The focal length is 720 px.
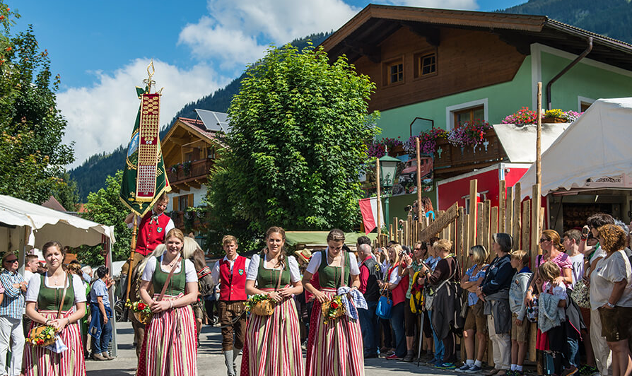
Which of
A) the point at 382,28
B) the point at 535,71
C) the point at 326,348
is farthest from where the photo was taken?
the point at 382,28

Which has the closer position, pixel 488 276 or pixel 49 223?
pixel 488 276

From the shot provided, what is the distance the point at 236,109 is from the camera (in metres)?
24.3

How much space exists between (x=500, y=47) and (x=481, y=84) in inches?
52.2

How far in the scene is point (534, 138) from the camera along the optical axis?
19338 millimetres

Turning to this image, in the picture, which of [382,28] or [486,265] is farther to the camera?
[382,28]

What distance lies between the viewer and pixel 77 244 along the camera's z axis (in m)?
14.9

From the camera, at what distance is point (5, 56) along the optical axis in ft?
53.9

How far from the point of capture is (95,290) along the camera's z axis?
47.9ft

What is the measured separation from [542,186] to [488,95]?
42.8ft

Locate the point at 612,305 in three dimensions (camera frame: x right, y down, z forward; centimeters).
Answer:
(327, 130, 802)

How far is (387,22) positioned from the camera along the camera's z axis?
2703 cm

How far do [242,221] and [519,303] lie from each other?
2230 centimetres

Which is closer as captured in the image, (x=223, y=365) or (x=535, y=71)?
(x=223, y=365)

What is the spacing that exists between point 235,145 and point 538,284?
1587 cm

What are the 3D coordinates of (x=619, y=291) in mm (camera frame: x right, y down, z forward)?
(3322, 1135, 7949)

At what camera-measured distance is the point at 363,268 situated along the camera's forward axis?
505 inches

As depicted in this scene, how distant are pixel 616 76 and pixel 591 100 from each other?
171cm

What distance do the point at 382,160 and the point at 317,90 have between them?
5398mm

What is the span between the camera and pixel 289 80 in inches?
944

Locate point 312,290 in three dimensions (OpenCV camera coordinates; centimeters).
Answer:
(-4, 108, 754)

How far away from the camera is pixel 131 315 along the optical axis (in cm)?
977

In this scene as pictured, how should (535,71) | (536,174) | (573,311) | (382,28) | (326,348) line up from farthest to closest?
(382,28) → (535,71) → (536,174) → (573,311) → (326,348)
